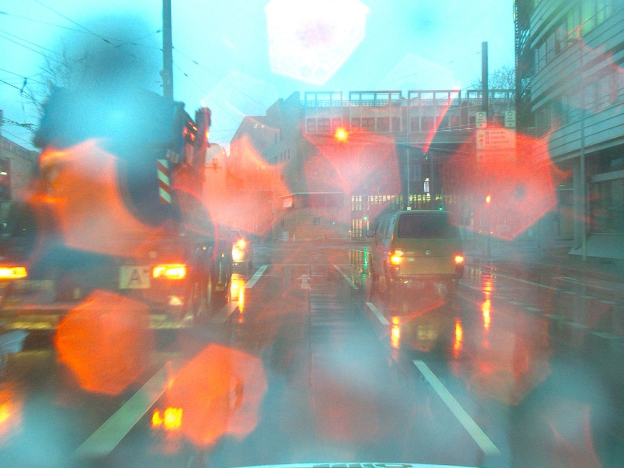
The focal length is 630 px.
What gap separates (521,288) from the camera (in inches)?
1370

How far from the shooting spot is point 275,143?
9.32 m

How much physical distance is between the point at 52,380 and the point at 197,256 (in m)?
2.33

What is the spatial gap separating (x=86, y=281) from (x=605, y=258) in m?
22.6

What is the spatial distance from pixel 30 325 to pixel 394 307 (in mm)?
8192

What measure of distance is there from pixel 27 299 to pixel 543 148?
31.6 metres

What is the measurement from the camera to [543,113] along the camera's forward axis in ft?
112

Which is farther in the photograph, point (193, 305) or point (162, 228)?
point (162, 228)

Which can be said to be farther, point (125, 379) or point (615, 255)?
point (615, 255)

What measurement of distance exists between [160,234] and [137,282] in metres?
0.97

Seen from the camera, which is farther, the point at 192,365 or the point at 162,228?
the point at 162,228

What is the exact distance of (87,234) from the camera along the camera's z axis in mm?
9078

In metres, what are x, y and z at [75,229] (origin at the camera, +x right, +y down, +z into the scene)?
(-3.44, -0.07, 9.26)

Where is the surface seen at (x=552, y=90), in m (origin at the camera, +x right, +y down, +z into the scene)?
(13.10, -7.44, 33.88)

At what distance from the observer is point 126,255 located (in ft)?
27.4

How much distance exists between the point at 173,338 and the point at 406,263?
7.47m

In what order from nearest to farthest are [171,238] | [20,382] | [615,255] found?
[20,382], [171,238], [615,255]

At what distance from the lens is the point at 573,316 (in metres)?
33.5

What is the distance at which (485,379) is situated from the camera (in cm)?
3513

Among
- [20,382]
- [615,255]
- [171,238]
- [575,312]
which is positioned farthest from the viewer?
[575,312]

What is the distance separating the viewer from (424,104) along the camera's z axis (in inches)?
1401

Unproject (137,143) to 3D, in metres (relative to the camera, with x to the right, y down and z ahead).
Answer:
(-2.42, -1.20, 8.82)

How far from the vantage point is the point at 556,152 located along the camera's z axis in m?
34.2
